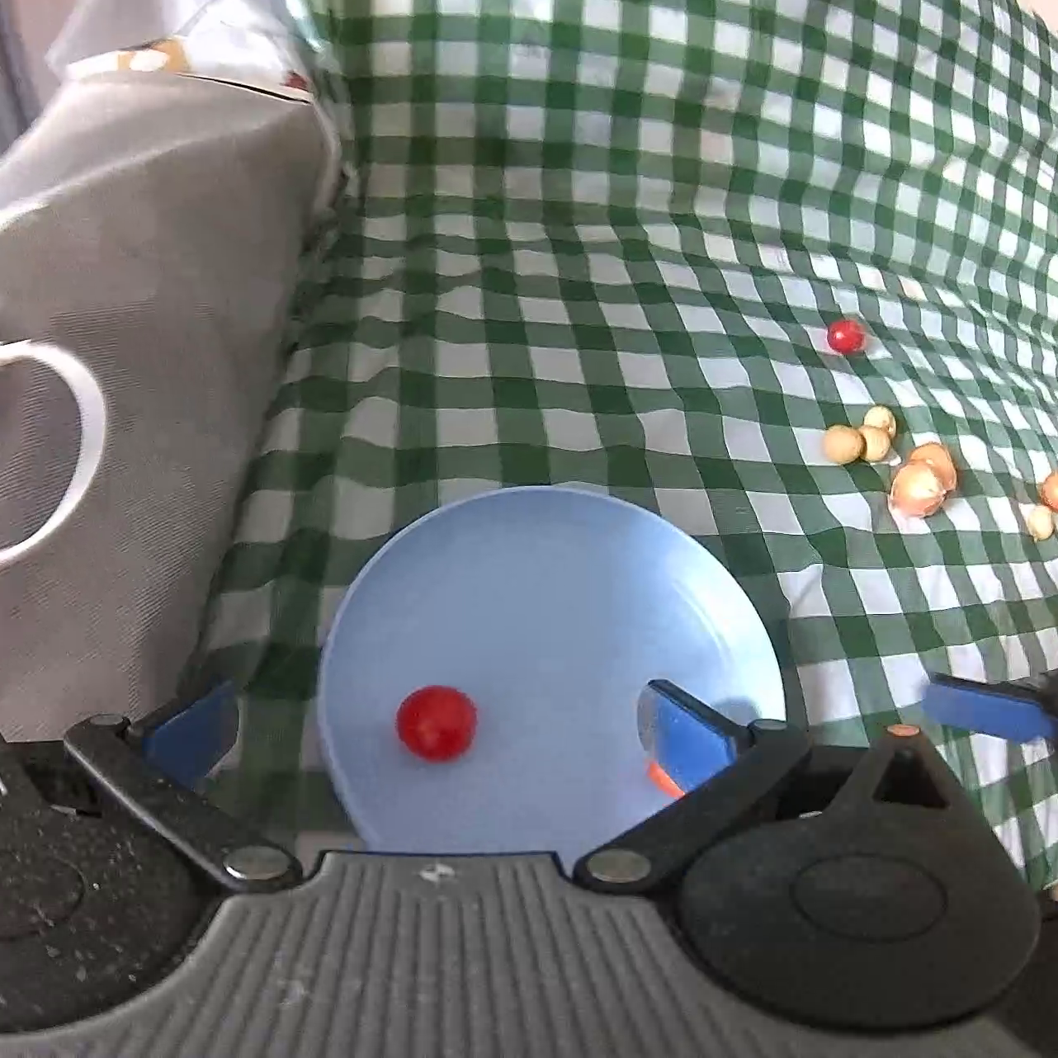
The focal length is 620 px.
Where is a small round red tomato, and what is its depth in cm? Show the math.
Pixel: (433, 720)
Opposite edges: (395, 723), (475, 723)
Span in the image = 475 - 395 = 80 px
Real span ~ 3.1 cm
Depth = focal length * real span / span in the image = 620 * 3.1 / 80 = 24.0 cm
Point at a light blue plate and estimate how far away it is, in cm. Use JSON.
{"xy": [548, 605], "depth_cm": 27.5}
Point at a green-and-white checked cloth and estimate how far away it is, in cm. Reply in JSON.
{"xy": [593, 270], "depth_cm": 43.9}
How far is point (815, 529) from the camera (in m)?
0.314
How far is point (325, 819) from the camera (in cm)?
21.8
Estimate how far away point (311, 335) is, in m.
0.379
